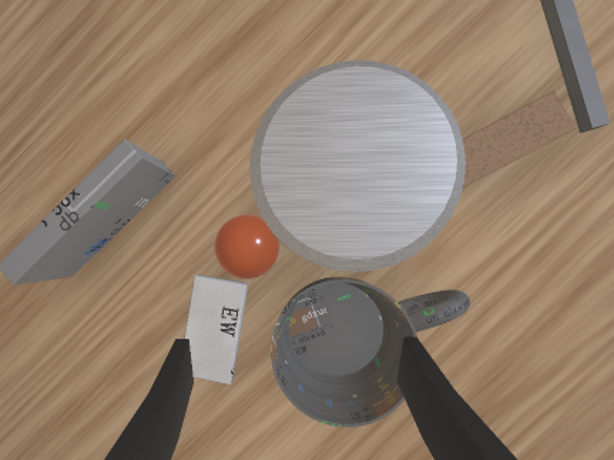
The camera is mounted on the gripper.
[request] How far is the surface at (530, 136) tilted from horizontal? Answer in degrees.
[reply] 0 deg.
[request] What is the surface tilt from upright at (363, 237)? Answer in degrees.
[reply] 90 deg.
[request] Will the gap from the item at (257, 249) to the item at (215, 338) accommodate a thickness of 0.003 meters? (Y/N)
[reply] Y.
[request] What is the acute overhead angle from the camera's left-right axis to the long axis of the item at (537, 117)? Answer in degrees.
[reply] 28 deg.
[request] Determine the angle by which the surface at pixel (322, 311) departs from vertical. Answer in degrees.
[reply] 90 deg.
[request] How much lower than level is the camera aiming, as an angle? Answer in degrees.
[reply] 87 deg.
